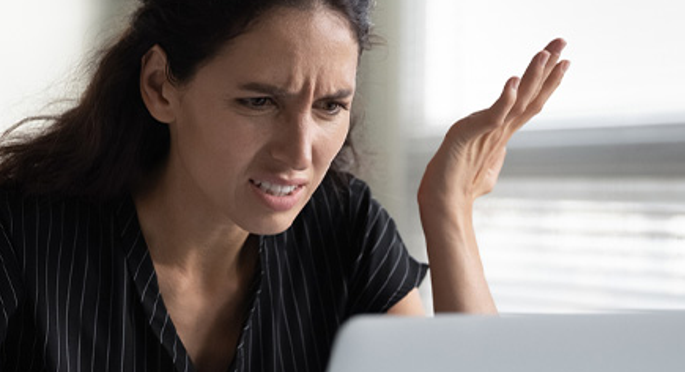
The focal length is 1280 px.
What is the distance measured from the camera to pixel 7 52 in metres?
3.97

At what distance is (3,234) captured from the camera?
1.26 meters

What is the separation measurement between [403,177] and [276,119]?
247 centimetres

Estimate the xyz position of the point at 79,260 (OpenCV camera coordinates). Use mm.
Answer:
(-272, 77, 1305)

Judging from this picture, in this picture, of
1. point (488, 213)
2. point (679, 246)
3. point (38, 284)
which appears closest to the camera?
point (38, 284)

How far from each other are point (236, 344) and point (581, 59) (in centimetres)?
188

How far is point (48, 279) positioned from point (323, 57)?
0.35 metres

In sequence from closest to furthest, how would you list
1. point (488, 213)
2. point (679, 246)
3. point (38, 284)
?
point (38, 284)
point (679, 246)
point (488, 213)

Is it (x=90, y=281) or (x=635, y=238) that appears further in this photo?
(x=635, y=238)

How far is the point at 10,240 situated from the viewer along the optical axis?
1.26m

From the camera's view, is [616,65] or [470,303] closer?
[470,303]

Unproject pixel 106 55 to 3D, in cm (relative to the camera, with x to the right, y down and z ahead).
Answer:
(-27, -15, 145)

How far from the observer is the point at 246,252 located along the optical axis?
1.44m

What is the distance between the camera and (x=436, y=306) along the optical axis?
1469 millimetres

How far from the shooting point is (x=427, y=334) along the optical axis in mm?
671

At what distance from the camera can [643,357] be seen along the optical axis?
0.75 metres

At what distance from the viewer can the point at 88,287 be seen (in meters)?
1.30

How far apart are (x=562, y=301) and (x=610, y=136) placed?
1.43 ft

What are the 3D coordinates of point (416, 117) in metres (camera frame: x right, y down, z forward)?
(0.21, -0.20, 3.71)

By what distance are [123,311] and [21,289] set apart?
110 mm

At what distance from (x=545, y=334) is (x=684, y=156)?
6.98 ft

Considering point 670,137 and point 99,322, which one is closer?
point 99,322

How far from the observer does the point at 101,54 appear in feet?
4.82
